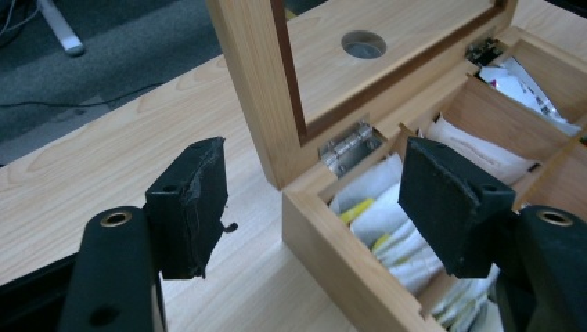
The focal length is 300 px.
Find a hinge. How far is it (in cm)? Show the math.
Position in the image: (344, 152)
Edges: (340, 135), (361, 161)
Apparent span = √((361 - 340)² + (161 - 135)²) = 33 px
True span ≈ 1.8 cm
Distance = focal length · true span / apparent span = 300 · 1.8 / 33 = 16.4 cm
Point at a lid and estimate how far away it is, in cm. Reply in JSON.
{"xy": [362, 42], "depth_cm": 33.1}
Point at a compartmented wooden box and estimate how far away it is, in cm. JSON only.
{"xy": [314, 93], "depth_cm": 28.7}
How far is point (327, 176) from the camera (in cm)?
15.3
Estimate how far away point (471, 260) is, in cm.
6.8
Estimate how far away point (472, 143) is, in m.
0.194
